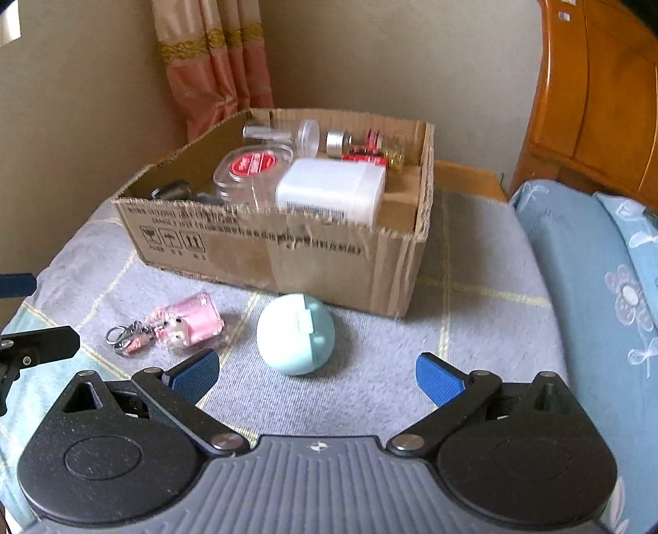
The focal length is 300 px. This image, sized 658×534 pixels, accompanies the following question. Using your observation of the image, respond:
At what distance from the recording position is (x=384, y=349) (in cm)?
20.5

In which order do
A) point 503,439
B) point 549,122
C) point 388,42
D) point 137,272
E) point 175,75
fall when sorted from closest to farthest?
point 503,439 < point 137,272 < point 549,122 < point 175,75 < point 388,42

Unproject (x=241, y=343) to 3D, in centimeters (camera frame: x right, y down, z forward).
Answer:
(-5.5, 4.4, 21.2)

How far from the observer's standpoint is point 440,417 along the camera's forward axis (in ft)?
0.213

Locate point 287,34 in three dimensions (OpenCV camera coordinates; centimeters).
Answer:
(-9.3, -73.4, 68.7)

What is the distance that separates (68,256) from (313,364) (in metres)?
0.328

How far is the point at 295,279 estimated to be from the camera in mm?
215

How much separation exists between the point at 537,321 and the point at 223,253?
26.0 centimetres

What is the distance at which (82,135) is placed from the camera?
1.419 ft

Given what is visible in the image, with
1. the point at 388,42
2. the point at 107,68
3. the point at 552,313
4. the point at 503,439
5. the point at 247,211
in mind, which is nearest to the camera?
the point at 503,439

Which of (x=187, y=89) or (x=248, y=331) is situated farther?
(x=187, y=89)

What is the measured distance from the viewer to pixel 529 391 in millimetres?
69

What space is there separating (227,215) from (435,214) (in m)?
0.221

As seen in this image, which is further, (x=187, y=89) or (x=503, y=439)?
(x=187, y=89)

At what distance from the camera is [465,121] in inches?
28.41

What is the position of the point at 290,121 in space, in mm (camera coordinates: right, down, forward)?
(-38, -214, 370)

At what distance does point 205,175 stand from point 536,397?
1.203 feet

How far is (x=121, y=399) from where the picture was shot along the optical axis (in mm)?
76

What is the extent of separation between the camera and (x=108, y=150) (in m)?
0.511

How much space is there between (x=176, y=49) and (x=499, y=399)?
0.777 meters

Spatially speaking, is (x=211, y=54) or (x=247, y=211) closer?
(x=247, y=211)

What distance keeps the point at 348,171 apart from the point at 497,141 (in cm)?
76.1

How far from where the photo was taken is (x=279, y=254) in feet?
0.663
